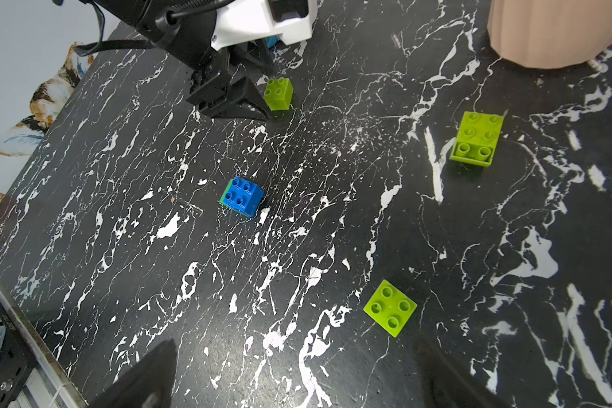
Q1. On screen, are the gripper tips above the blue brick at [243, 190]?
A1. No.

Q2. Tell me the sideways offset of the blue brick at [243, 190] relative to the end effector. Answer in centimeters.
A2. 6.5 cm to the left, more or less.

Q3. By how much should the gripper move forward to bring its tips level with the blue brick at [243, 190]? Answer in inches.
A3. The blue brick at [243, 190] is 8.0 in ahead.

